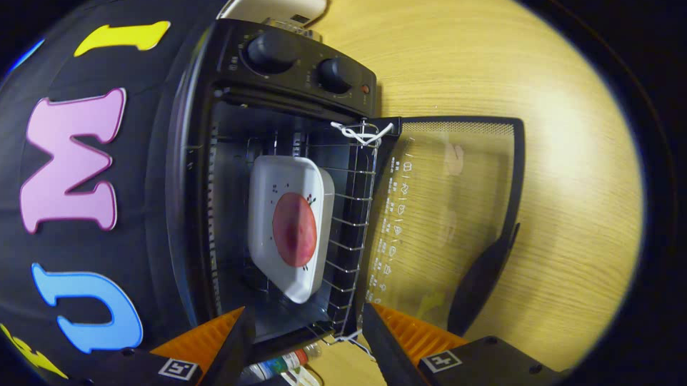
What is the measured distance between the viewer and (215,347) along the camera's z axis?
0.07 meters

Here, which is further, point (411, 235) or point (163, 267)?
point (163, 267)

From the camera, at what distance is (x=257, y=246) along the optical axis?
265mm

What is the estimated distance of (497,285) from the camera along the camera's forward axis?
0.16 meters

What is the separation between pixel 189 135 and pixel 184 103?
0.02 metres

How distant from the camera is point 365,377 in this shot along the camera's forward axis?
0.24 meters

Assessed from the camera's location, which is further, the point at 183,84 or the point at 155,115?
the point at 155,115

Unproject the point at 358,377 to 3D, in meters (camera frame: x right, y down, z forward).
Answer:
(0.039, 0.317, 0.246)

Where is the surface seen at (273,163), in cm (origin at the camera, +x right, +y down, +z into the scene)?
(-7.2, -3.7, 23.6)

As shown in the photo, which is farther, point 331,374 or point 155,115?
point 155,115

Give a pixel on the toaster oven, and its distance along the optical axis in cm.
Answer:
[286,70], 13.6 cm

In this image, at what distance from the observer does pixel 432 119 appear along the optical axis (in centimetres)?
17.4

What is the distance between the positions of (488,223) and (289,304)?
0.791ft

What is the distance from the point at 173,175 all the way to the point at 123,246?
0.47m

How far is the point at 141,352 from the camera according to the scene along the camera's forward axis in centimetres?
4.3

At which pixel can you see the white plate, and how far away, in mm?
[290,185], 217 mm

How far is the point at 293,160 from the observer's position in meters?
0.21

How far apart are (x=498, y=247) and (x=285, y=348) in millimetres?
225

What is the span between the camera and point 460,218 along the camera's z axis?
0.19 meters
